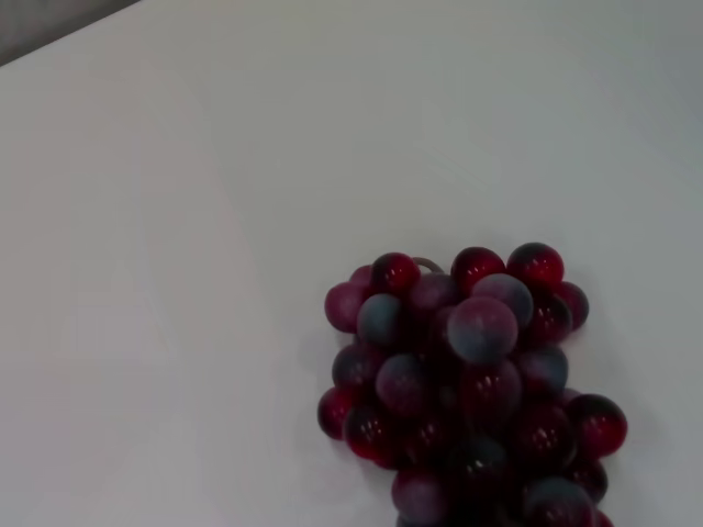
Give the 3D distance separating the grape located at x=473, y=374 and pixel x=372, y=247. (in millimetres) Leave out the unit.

95

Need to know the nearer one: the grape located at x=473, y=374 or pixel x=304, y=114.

grape located at x=473, y=374

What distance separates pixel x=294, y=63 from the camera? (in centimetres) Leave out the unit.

34.0

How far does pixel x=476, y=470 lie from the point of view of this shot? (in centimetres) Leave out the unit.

19.9

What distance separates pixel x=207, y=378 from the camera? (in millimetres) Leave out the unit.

269

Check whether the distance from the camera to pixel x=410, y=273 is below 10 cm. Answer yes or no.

no

